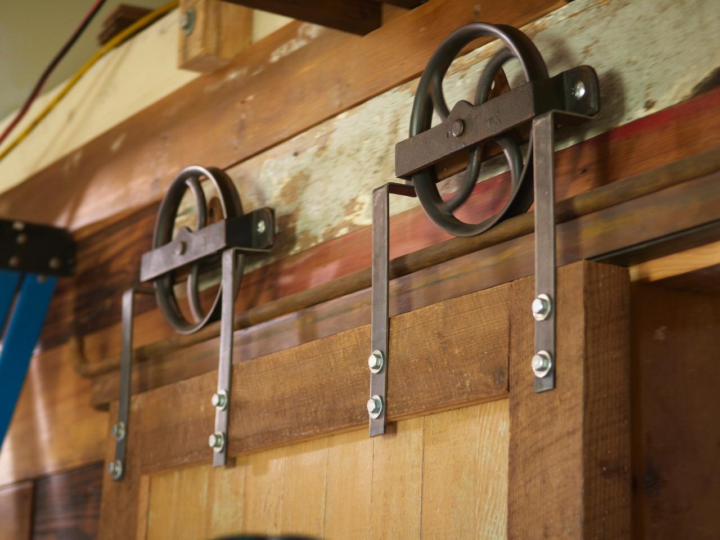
Question: In this picture, how far from the camera is the metal roller wheel at <504, 142>?
A: 1.47 m B: 0.70 m
Answer: A

Question: Kindly provide the distance between the flat metal bracket at <382, 303> and the metal roller wheel at <504, 142>.
A: 0.20 m B: 0.09 m
Answer: A

Question: Quick one: depth of the barn door roller hanger at <477, 143>?
A: 1.49 m B: 0.79 m
Answer: A

Question: Tell me the distance between the camera and the flat metal bracket at <382, 303>.
A: 1.04 m B: 0.47 m C: 1.55 m D: 0.70 m
Answer: C

Question: how about the surface at <626, 38>, is it farther than 0.6 m from the camera
A: Yes B: No
Answer: A

Question: Could you estimate how far the surface at <664, 429> is from the camera?
A: 2.82 m B: 1.37 m
Answer: B

